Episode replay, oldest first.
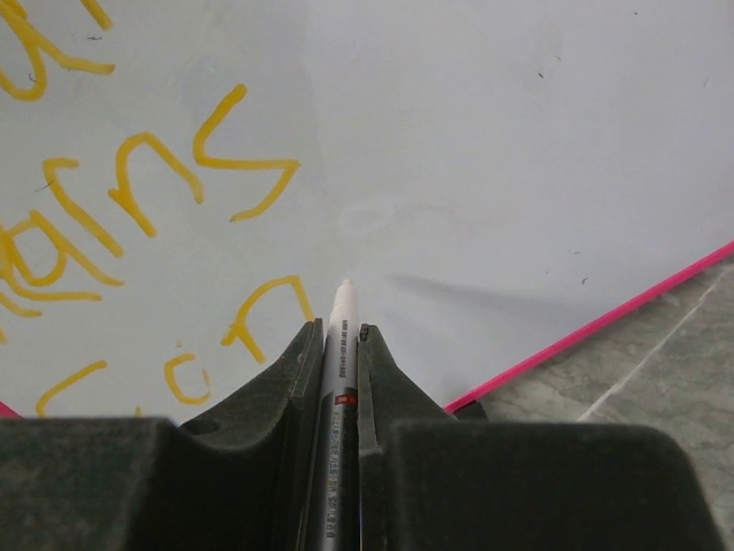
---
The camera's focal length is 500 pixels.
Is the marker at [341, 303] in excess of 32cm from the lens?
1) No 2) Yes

1

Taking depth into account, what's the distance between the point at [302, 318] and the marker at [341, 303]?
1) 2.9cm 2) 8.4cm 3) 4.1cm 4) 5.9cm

4

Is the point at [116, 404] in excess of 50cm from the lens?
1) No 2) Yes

1

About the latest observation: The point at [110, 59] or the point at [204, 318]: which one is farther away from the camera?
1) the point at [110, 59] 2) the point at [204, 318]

2

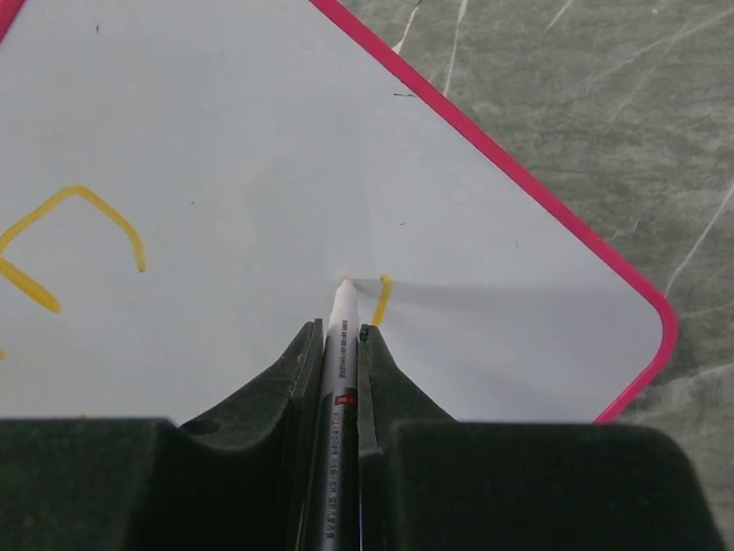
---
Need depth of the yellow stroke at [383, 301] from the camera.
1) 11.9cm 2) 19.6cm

2

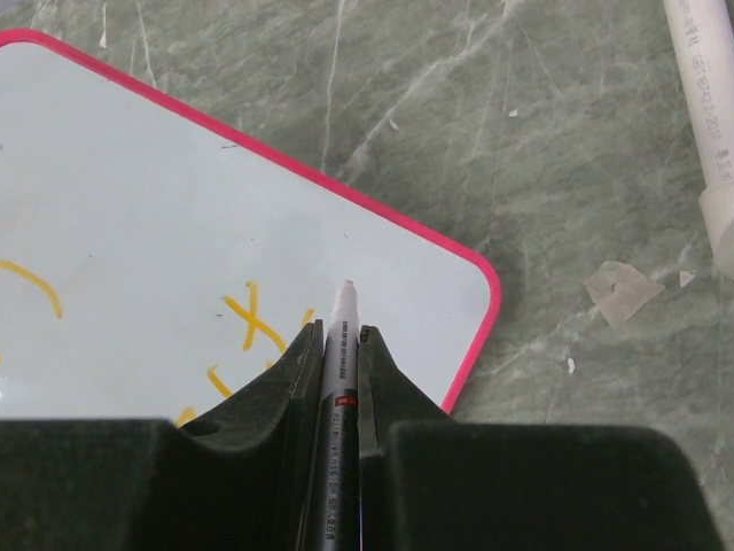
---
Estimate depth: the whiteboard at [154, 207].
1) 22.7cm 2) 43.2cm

1

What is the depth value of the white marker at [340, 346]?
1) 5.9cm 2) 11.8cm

2

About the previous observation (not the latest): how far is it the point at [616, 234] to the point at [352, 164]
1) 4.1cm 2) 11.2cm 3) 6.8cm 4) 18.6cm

4

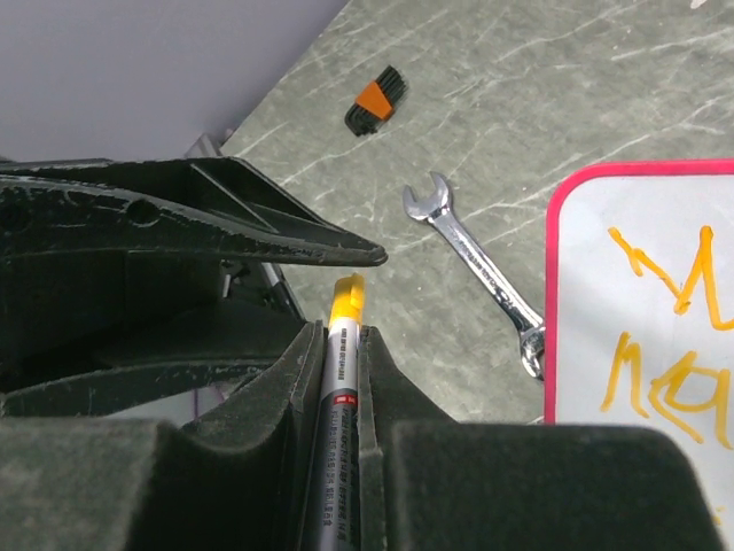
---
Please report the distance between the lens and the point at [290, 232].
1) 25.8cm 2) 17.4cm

2

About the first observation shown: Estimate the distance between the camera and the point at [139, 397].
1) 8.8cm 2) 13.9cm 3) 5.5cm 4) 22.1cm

4

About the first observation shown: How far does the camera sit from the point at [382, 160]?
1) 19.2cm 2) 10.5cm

1

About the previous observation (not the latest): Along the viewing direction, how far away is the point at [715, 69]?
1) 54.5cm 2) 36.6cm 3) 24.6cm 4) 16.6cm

3

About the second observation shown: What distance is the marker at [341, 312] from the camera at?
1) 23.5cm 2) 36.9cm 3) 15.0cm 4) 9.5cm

3

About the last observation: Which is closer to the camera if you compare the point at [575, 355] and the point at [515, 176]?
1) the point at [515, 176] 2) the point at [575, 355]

2

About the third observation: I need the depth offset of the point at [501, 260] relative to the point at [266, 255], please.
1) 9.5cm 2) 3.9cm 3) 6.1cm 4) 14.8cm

3

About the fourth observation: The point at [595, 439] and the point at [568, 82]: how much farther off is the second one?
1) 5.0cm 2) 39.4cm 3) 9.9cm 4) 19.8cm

2

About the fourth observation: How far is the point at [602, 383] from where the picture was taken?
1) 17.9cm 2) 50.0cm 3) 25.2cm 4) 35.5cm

3

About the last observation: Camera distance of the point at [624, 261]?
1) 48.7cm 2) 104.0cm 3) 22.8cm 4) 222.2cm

3

